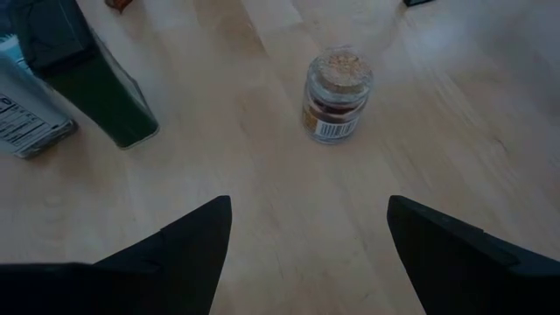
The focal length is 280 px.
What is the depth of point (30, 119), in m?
0.180
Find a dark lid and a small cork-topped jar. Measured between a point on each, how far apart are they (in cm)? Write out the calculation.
Dark lid: at (51, 29), depth: about 13.7 cm
Small cork-topped jar: at (339, 73), depth: about 15.8 cm
Difference in the image plane: about 14.6 cm
Depth difference = 15.8 - 13.7 = 2.1 cm
Distance = sqrt(difference in the image plane^2 + depth difference^2) = sqrt(14.6^2 + 2.1^2) = 14.8 cm
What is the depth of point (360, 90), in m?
0.160
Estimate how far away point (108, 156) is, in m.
0.202
